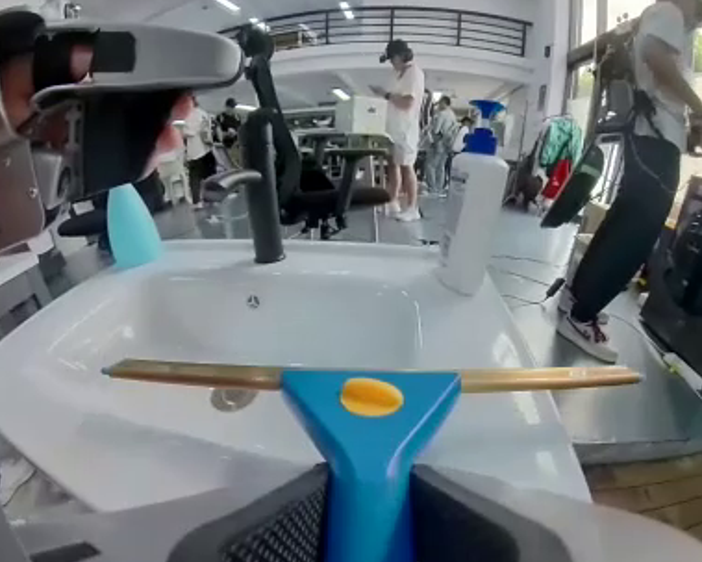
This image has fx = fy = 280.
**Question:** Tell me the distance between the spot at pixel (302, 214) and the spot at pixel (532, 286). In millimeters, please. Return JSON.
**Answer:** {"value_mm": 1430}

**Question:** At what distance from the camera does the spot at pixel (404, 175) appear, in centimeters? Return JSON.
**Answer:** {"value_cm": 288.7}

